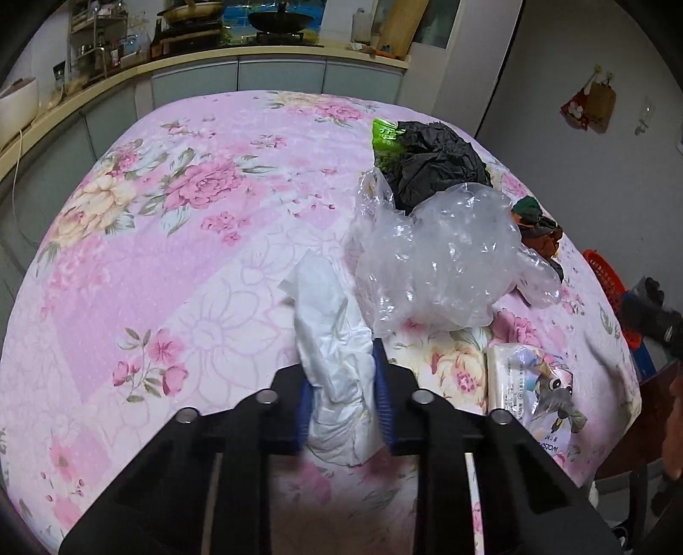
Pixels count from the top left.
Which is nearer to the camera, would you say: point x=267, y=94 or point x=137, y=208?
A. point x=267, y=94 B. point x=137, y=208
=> B. point x=137, y=208
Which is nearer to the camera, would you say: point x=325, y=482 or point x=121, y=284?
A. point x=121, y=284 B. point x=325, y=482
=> B. point x=325, y=482
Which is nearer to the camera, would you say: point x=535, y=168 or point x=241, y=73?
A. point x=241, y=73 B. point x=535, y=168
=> A. point x=241, y=73
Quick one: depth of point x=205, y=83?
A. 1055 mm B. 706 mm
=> B. 706 mm
